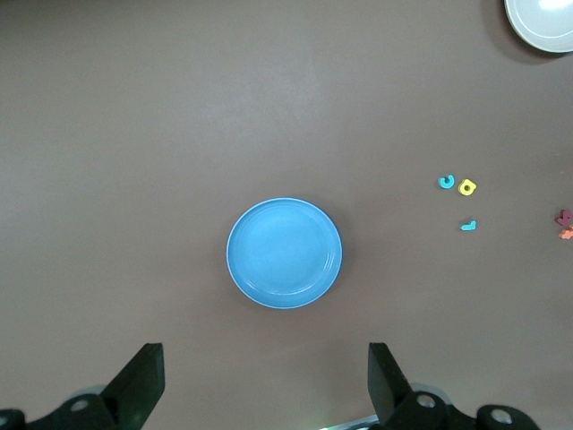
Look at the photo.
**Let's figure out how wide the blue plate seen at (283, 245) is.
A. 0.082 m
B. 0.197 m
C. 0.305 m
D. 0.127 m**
B. 0.197 m

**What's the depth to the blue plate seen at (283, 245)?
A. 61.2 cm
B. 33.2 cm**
A. 61.2 cm

